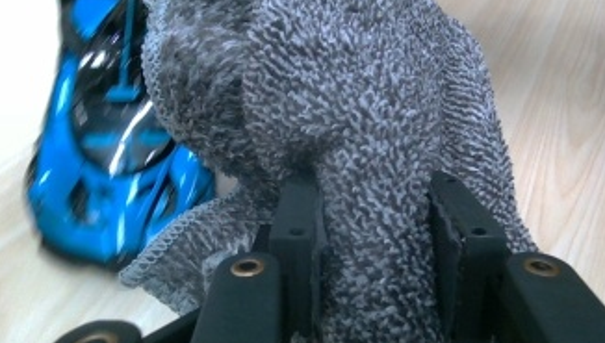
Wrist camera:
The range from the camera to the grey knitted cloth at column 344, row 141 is 82 millimeters.
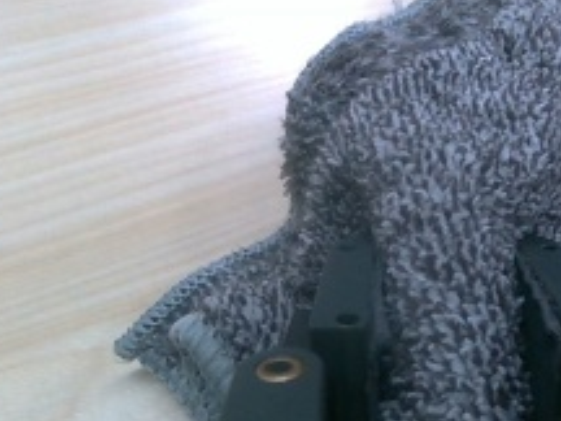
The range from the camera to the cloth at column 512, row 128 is 89 millimeters.
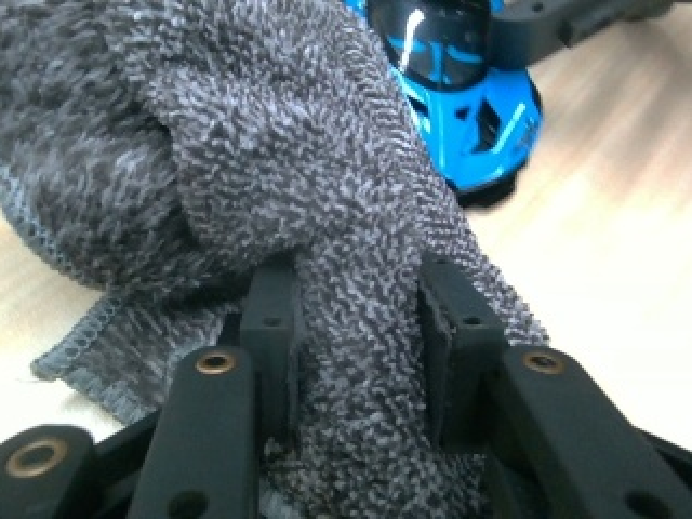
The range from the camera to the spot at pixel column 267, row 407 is 71 millimeters.
